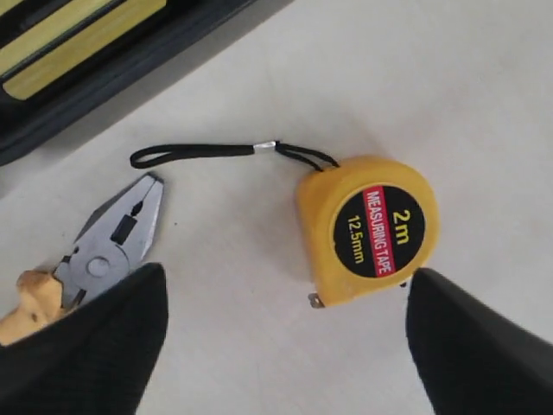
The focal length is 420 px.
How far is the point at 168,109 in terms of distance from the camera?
171mm

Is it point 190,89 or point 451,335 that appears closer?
point 451,335

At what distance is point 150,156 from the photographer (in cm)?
17.4

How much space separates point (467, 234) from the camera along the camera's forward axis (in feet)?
0.705

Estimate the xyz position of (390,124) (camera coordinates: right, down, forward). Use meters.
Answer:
(0.052, -0.030, 0.193)

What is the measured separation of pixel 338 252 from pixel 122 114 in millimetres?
104

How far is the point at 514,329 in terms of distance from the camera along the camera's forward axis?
0.085 m

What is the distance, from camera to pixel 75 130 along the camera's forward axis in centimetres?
16.6

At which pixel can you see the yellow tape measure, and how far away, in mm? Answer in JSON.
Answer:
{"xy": [367, 226], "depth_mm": 180}

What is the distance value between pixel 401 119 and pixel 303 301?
0.315ft

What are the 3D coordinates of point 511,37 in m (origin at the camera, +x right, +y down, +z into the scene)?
(0.108, -0.070, 0.197)

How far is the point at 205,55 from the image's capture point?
0.171 meters

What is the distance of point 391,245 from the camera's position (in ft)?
0.602

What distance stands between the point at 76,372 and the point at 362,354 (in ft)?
0.573

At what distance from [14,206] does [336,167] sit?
131 millimetres

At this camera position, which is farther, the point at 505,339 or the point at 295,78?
the point at 295,78

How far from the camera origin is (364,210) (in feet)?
0.583
